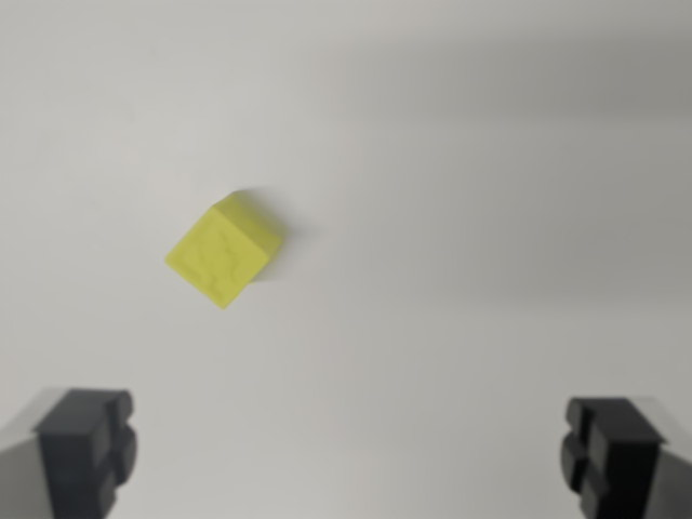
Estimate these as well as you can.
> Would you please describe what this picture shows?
A single yellow block rests on a plain pale grey surface, with two dark gripper fingers visible at the lower left and lower right corners.
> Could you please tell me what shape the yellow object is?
Roughly a cube
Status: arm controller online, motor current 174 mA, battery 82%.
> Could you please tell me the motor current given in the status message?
174 mA
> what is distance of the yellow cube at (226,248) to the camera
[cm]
Roughly 38.0 cm.
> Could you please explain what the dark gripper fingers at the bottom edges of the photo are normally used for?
They are normally used for grasping and holding objects.
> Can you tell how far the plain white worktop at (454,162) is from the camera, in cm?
Roughly 40.7 cm.
